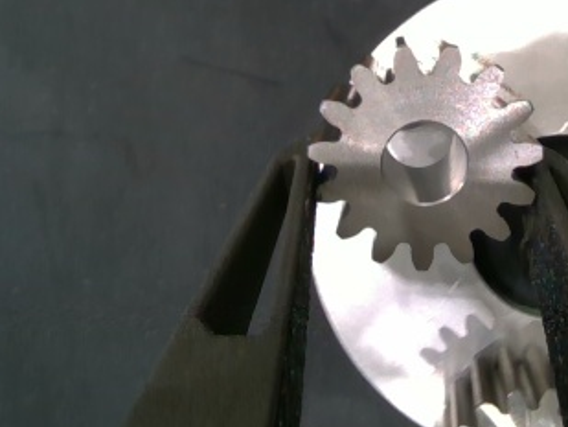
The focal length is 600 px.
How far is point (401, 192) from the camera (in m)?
0.11
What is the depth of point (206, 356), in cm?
7.4
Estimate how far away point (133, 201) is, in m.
0.18
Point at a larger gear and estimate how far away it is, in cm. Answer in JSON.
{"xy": [394, 186], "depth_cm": 10.9}
